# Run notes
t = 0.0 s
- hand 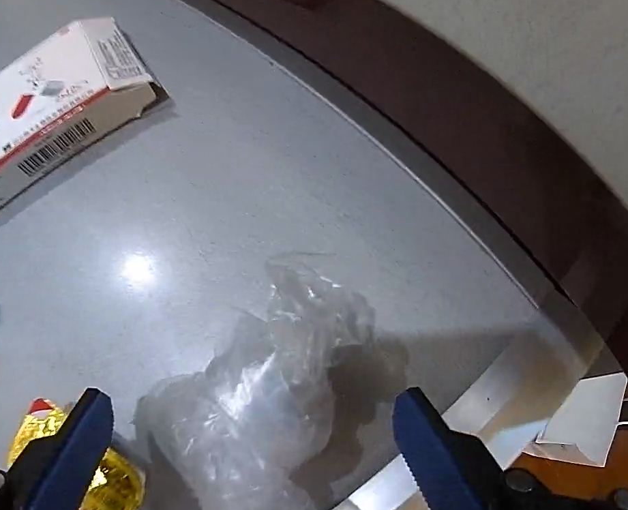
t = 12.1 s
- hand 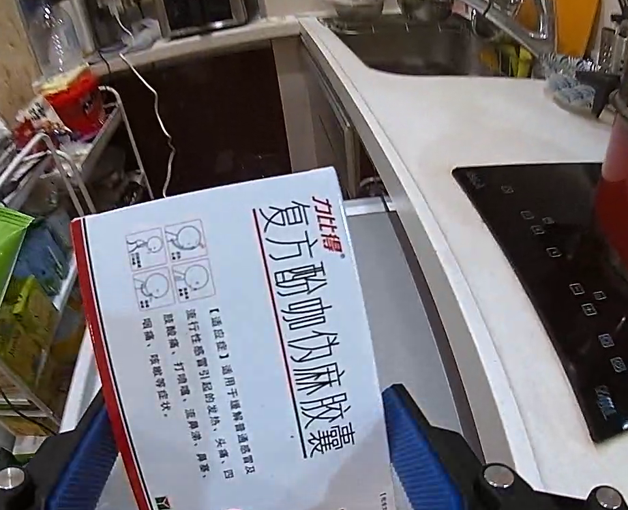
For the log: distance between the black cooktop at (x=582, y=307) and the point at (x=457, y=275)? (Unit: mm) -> 103 mm.
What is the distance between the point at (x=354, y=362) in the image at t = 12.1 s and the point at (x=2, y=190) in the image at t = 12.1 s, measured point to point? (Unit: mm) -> 804 mm.
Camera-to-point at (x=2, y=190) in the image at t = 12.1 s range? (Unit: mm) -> 625 mm.
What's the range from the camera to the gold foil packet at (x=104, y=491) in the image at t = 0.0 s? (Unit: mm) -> 96 mm.
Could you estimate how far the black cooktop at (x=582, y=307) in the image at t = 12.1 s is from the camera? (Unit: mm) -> 266 mm.
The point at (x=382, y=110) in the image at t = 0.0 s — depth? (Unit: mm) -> 138 mm.
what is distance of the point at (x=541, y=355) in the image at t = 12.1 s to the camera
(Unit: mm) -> 246 mm.
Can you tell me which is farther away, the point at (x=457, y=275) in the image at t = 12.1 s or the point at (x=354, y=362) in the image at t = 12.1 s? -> The point at (x=457, y=275) in the image at t = 12.1 s.
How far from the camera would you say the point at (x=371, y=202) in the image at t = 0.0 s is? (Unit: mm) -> 142 mm.
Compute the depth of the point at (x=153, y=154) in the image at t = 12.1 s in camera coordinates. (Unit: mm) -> 1393 mm.
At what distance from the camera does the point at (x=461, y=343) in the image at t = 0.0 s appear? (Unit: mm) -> 125 mm.
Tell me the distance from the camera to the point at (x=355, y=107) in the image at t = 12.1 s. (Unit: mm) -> 563 mm.
